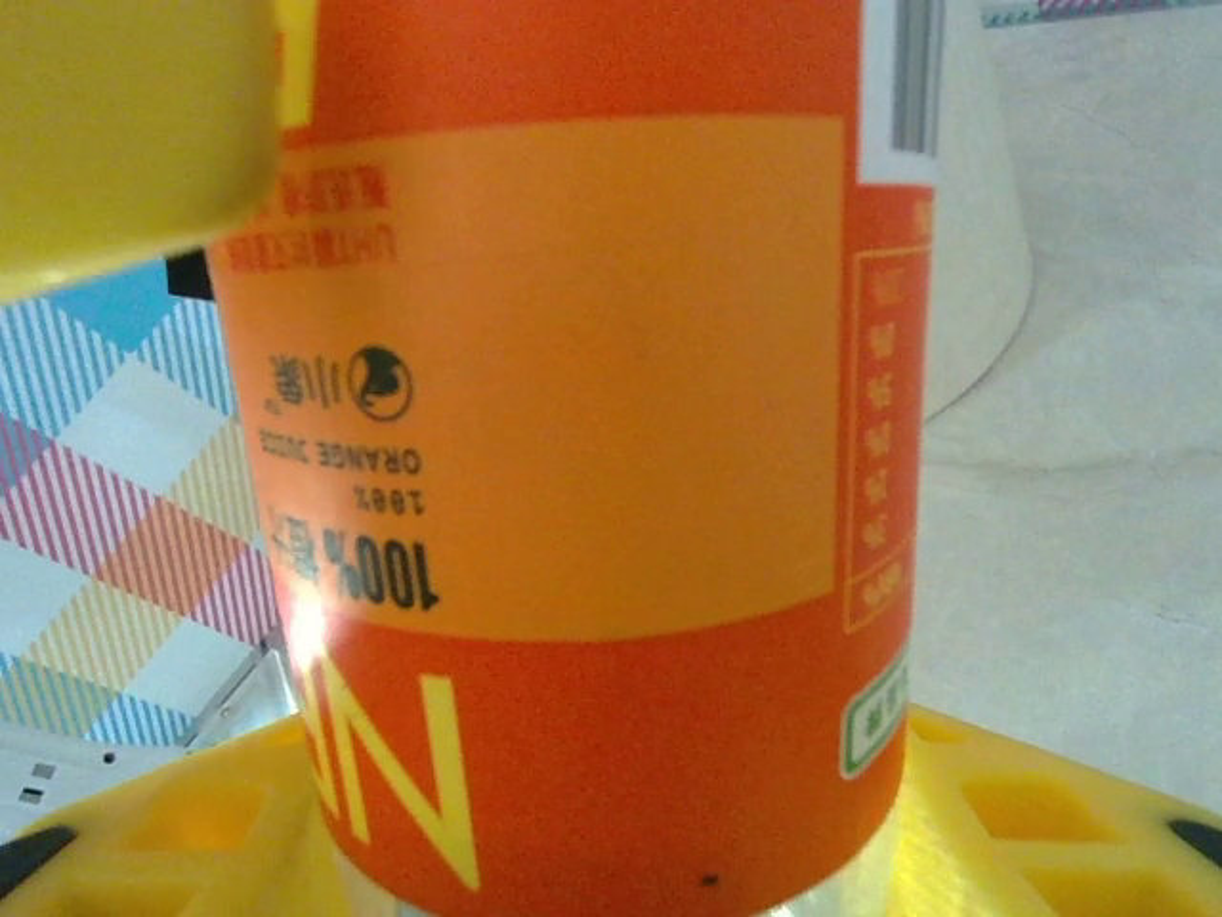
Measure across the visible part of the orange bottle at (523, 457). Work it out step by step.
Real size ~ 5.6 cm
Endpoints: (252, 457), (915, 457)
Size in the image = 915 - 252 = 663 px
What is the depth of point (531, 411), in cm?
5.0
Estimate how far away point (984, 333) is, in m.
0.394
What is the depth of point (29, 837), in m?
0.062
